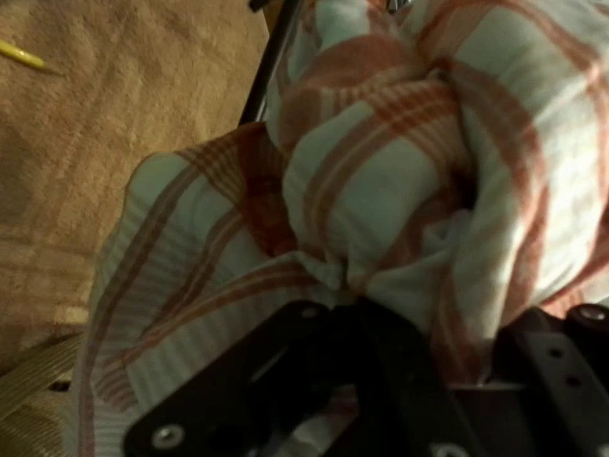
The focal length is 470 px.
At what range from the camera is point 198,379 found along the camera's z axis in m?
0.096

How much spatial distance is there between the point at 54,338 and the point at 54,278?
0.055 metres

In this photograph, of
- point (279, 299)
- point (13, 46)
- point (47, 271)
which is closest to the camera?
point (279, 299)

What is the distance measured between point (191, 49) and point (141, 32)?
0.058 metres

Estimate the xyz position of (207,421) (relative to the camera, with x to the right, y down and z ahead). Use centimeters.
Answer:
(-1.7, 3.5, 8.5)

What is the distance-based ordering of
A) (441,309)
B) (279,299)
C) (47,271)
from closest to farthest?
(441,309), (279,299), (47,271)

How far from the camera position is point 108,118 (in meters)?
0.390

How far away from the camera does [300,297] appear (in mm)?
131

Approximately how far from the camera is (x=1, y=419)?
0.309 metres

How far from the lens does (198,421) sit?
0.085 metres

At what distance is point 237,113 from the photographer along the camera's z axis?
20.41 inches

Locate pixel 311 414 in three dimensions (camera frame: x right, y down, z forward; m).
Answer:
(0.002, 0.047, 0.118)

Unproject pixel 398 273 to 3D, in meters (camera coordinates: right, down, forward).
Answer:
(0.022, 0.010, 0.106)

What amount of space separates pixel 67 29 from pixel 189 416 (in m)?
0.345

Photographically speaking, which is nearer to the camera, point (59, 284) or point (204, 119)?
point (59, 284)

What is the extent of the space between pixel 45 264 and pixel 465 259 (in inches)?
14.49

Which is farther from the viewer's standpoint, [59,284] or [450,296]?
[59,284]

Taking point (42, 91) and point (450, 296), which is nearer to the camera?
point (450, 296)

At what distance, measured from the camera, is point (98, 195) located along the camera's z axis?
1.319 ft

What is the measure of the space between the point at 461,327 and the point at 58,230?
0.363 m

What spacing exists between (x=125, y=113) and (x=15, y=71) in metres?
0.092

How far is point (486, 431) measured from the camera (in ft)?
0.268

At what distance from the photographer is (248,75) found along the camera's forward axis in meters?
0.520
